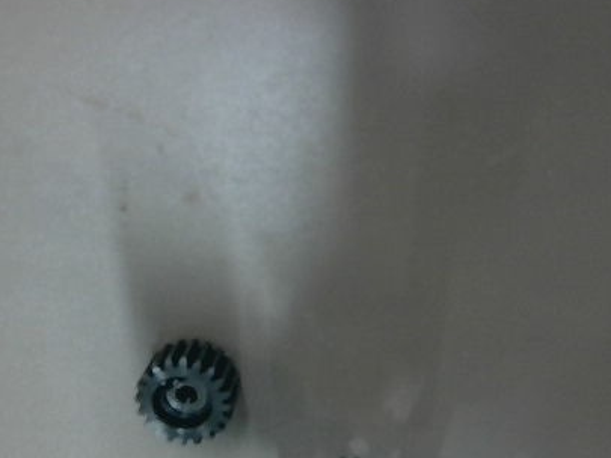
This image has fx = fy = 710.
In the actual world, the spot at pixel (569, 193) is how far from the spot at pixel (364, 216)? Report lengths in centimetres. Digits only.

4.4

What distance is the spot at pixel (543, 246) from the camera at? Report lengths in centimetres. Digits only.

15.6

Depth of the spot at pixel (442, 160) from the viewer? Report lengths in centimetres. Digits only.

15.2

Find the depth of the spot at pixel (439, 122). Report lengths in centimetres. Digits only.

14.9

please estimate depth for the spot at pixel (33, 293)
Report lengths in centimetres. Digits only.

16.7

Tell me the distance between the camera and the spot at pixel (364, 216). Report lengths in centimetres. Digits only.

15.7

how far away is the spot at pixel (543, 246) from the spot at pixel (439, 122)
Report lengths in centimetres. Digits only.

3.7

